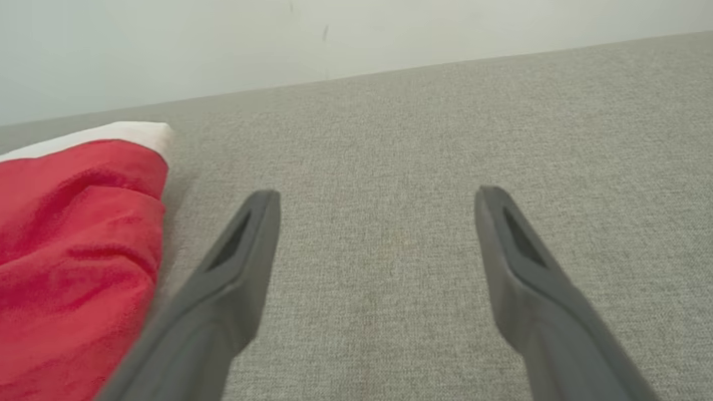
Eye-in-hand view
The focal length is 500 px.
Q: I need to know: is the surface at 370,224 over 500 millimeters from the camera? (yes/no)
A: No
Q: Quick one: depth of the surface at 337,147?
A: 32.5 centimeters
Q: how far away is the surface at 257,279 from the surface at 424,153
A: 21.6 centimeters
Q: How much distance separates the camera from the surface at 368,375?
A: 18.9 centimeters
